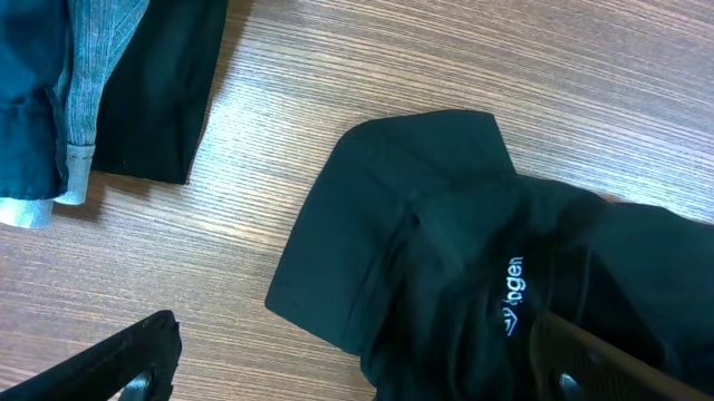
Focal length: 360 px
The remaining forward travel before the fingers are even with the black fabric at pixel (x=23, y=178) is 6.7 cm.
For the fingertips to be even with the dark fabric at pixel (x=154, y=96), the arm must advance 12.4 cm.
The sideways correction needed to align the end effector with the black fabric at pixel (x=23, y=178) is 13.8 cm left.
Relative to my fingers, the dark fabric at pixel (x=154, y=96) is on my left.
Aligning the fingers with the dark fabric at pixel (x=154, y=96), as seen in the wrist camera, takes a vertical move of 3.9 cm up.
